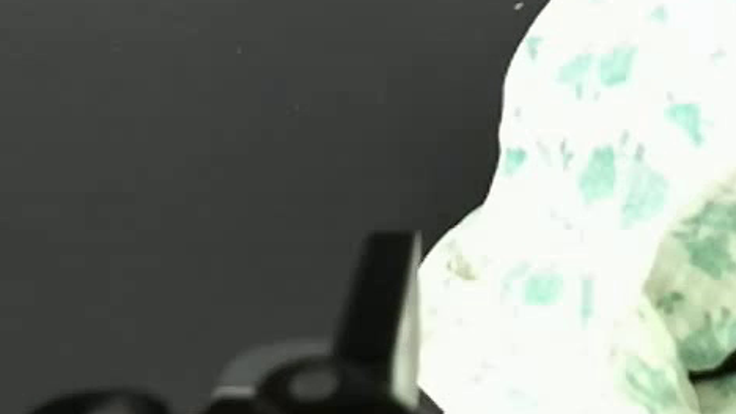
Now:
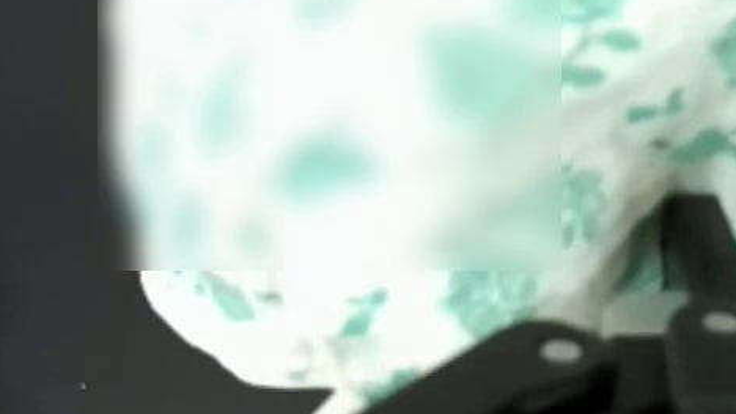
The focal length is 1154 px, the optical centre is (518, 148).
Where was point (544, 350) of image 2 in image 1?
on the gripper
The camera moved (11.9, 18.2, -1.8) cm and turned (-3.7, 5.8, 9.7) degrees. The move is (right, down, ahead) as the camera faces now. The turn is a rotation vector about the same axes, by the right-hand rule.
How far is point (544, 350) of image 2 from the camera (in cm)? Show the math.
Match in image 1: it moves with the camera, so can't triangulate
Estimated depth ≈ 11.9 cm
